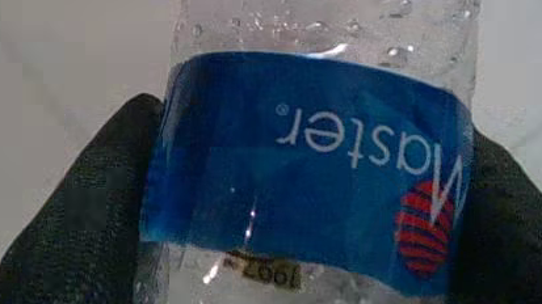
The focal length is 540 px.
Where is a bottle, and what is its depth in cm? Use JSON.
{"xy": [306, 191], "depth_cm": 6.5}
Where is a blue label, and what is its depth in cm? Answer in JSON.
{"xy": [332, 163], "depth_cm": 6.6}
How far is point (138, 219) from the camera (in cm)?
7.4
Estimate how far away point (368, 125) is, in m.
0.067
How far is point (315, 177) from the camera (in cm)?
6.5
